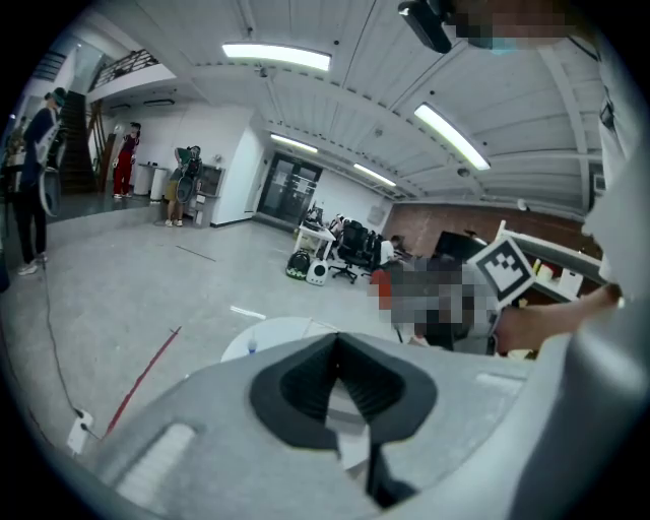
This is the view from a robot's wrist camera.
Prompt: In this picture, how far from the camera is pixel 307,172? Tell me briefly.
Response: It's about 14.8 feet away.

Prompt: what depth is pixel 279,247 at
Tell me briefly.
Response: I'd say 10.9 feet.

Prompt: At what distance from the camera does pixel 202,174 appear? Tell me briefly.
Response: That's 7.6 feet.

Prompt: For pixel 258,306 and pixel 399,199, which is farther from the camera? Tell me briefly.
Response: It's pixel 399,199.

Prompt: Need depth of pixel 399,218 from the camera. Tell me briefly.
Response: 15.4 feet, roughly.

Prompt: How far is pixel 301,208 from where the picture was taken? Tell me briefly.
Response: 15.9 feet from the camera.

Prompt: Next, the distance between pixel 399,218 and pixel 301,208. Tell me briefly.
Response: My estimate is 10.7 feet.

